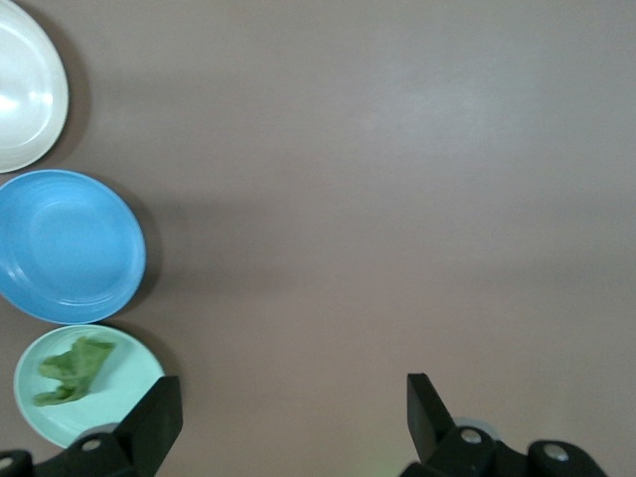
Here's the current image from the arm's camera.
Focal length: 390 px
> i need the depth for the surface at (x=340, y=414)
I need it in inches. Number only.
22.5
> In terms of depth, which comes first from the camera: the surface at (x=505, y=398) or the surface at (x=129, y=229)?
surface at (x=129, y=229)
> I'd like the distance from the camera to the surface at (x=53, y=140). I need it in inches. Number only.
17.6
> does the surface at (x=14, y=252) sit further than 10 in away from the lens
yes
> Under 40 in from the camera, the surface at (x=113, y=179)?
yes
